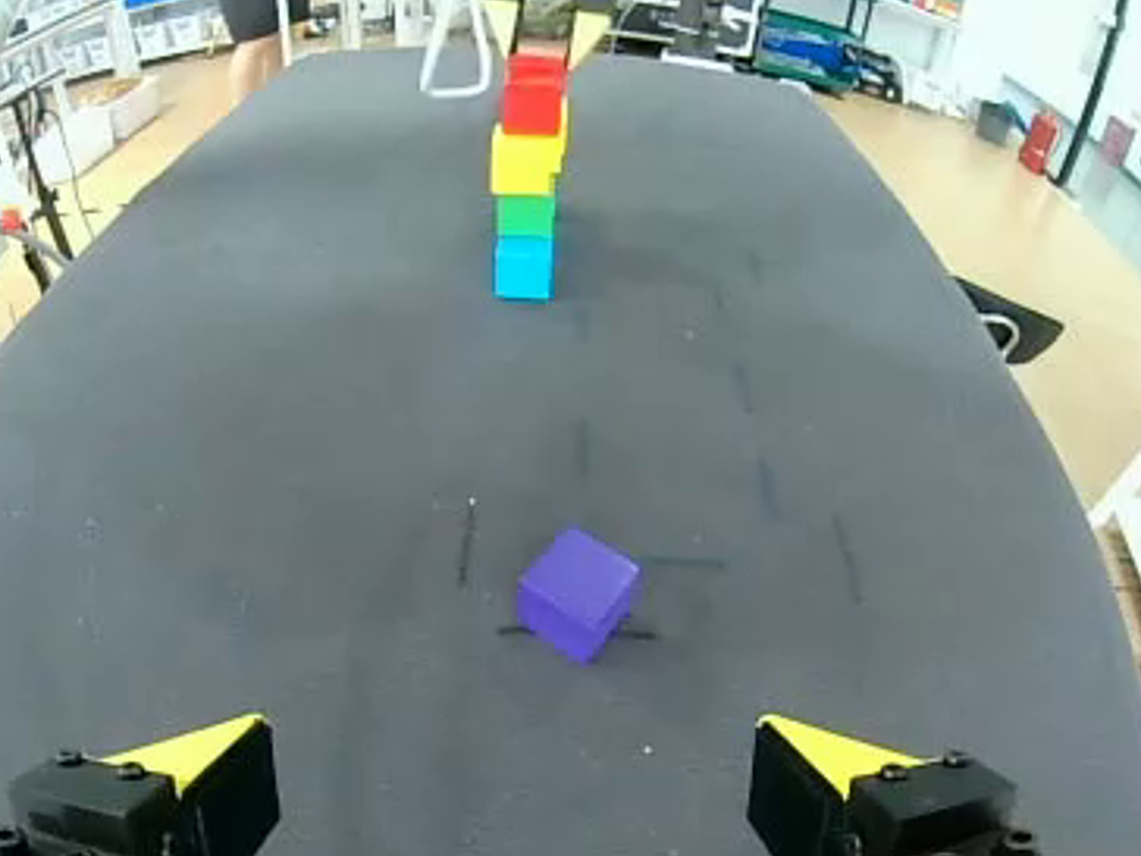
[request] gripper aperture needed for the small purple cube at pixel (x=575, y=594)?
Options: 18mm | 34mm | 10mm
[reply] 34mm
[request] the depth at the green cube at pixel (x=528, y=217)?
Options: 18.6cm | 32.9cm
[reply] 32.9cm
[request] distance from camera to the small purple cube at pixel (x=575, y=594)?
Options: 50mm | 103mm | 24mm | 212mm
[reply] 212mm
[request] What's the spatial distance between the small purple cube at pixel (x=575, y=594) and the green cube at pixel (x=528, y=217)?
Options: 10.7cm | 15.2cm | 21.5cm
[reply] 21.5cm
